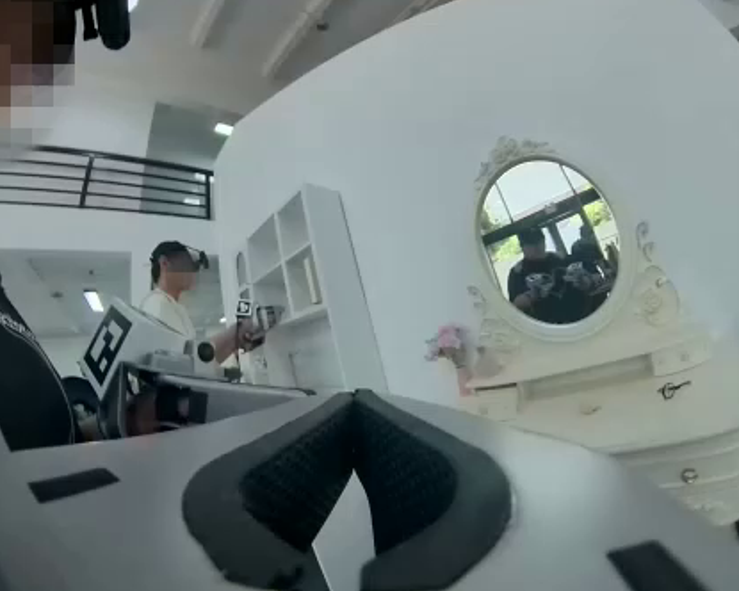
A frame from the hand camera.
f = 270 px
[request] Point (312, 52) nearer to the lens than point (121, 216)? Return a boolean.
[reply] false
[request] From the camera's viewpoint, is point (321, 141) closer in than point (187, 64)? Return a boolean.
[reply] true
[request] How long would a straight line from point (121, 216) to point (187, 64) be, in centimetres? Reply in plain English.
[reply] About 231 centimeters, straight-line.
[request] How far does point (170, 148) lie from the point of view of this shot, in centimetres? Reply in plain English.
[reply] Point (170, 148) sits about 290 centimeters away.
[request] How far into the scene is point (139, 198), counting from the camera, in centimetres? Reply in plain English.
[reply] Estimated at 245 centimeters.
